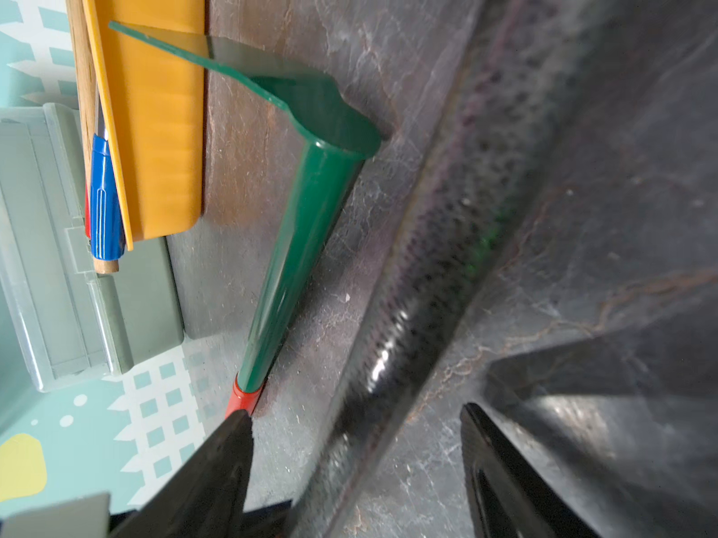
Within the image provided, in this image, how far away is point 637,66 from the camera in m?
0.06

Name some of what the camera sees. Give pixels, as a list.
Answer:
- shaft (419, 279)

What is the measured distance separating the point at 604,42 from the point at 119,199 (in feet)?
1.02

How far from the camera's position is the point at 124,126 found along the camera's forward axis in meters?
0.21

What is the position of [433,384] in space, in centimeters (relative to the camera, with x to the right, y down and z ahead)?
(3.0, 4.3, 12.2)

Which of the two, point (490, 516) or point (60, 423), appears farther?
point (60, 423)

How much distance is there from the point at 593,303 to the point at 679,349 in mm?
17

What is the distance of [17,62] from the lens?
17.82 inches

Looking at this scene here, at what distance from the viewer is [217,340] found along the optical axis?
1.288ft

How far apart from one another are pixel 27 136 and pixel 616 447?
0.70m

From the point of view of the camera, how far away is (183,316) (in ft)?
1.90

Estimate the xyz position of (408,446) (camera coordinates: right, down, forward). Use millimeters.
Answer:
(23, 76, 142)

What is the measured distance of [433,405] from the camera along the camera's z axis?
0.408 ft

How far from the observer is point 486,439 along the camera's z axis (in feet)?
0.26

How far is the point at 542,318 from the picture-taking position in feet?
0.28

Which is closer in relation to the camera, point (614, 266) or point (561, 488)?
point (614, 266)

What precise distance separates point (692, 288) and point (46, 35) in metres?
0.74

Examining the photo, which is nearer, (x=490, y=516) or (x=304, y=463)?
(x=490, y=516)
